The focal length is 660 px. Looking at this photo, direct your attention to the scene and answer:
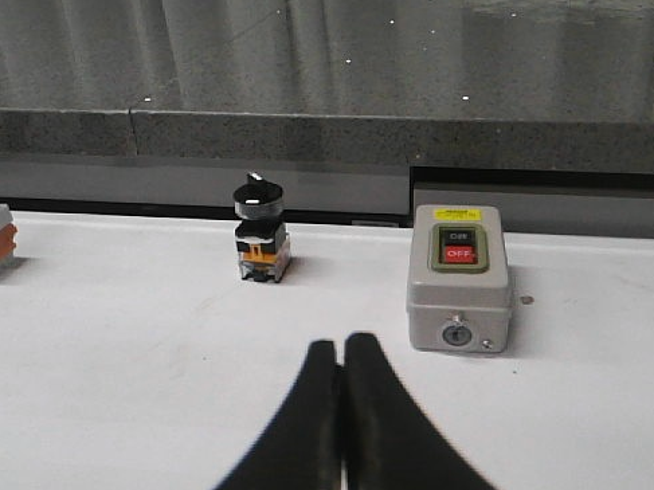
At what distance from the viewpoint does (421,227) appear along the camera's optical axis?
43.2 cm

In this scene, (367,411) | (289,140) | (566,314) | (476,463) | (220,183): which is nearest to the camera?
(367,411)

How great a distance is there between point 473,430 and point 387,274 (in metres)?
0.15

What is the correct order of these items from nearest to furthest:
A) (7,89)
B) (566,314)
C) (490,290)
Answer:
(490,290) → (566,314) → (7,89)

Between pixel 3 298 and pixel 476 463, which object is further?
pixel 3 298

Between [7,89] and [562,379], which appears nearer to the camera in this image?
[562,379]

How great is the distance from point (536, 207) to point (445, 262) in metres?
0.16

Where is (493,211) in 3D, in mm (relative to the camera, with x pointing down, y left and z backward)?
(-22, -111, -440)

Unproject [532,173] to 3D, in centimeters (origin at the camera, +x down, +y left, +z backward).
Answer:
(-5.4, -15.5, -49.6)

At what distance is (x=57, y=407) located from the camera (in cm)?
37.4

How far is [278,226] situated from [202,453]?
0.17 metres

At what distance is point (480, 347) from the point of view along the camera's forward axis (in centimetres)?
38.8

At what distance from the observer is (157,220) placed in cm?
56.6

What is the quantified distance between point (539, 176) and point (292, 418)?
44.8 centimetres

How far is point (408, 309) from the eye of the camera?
38.6cm

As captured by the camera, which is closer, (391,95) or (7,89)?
(391,95)

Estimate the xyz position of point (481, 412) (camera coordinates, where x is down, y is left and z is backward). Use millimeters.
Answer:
(88, -81, -355)

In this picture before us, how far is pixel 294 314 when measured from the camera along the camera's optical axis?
1.439 ft

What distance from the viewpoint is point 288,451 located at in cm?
7.9

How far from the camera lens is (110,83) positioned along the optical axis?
595 millimetres

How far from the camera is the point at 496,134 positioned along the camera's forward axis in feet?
1.55

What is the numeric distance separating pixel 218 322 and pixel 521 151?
245mm

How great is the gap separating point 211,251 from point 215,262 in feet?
0.06
